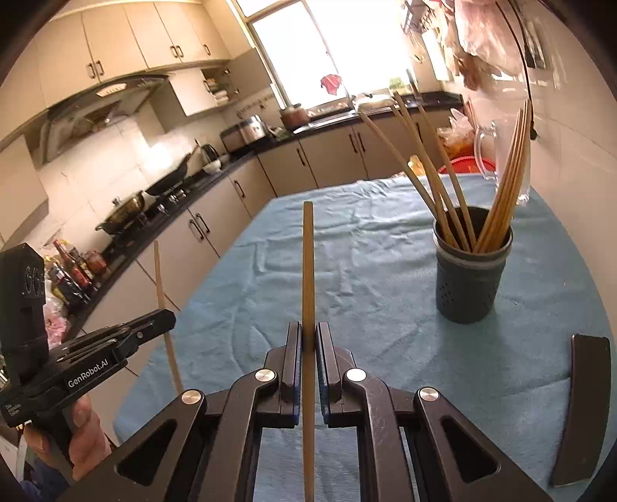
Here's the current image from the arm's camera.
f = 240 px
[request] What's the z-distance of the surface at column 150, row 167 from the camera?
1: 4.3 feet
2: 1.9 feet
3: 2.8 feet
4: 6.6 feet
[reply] 1
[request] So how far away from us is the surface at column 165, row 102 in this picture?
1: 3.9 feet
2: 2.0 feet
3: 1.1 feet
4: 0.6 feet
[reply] 1
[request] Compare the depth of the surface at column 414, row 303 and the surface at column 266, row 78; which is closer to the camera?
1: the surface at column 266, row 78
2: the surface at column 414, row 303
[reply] 2
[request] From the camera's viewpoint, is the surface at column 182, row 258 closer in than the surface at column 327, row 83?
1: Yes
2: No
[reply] 1
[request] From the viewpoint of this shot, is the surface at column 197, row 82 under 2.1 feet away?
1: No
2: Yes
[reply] 1
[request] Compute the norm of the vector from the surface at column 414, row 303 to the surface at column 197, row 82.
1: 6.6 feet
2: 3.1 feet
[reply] 1
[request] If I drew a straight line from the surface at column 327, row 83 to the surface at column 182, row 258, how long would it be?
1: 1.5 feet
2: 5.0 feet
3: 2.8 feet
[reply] 2
